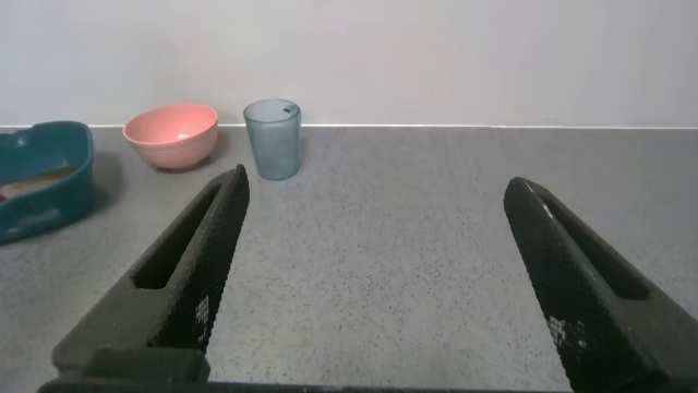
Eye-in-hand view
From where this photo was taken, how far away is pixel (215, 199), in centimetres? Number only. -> 10.1
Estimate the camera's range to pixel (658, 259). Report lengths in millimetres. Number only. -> 459
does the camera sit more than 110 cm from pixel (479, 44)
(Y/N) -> N
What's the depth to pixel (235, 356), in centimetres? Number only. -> 34.9
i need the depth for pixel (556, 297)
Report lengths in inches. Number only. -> 3.6
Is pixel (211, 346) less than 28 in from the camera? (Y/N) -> Y
